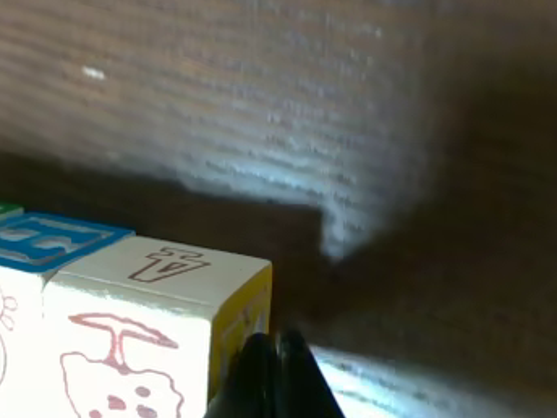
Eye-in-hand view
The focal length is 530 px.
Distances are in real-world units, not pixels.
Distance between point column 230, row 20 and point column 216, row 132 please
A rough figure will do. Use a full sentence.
As the crow flies, point column 230, row 20 to point column 216, row 132 is 2 cm.
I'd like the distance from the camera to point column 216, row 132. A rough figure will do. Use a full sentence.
The distance from the camera to point column 216, row 132 is 10 cm.
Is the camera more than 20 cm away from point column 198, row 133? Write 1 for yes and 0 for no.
0
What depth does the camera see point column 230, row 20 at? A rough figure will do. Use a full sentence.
The camera is separated from point column 230, row 20 by 10 cm.
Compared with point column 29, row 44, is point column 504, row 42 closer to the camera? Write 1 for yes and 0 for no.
1
